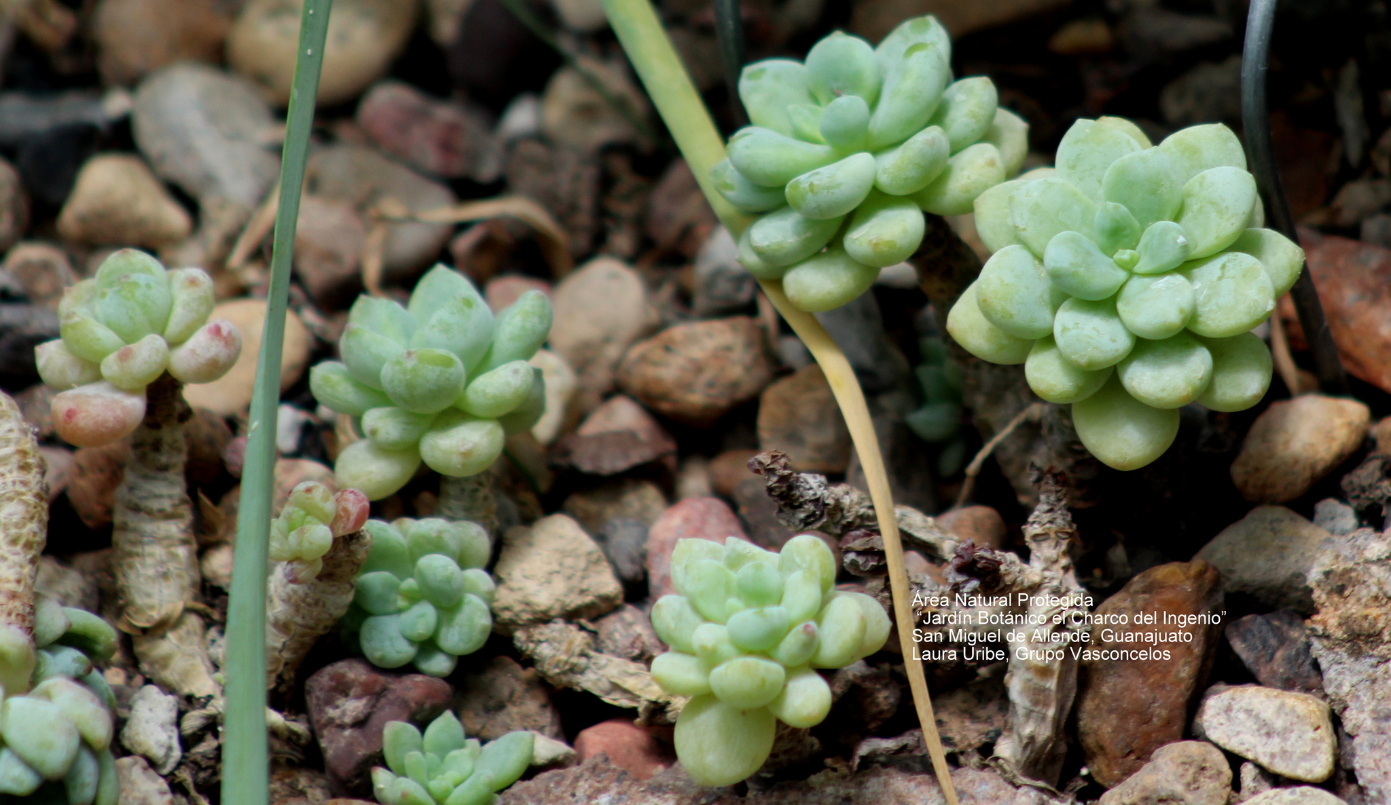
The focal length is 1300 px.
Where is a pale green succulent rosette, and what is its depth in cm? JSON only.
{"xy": [1128, 281], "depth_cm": 13.3}
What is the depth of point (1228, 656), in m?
0.15
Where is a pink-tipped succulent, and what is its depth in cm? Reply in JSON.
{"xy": [131, 343], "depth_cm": 14.2}
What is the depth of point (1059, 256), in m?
0.13
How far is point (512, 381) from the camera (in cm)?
14.7
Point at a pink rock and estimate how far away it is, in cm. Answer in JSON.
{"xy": [365, 715], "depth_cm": 14.3}
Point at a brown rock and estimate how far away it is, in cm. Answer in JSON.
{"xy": [1146, 683], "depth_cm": 13.8}
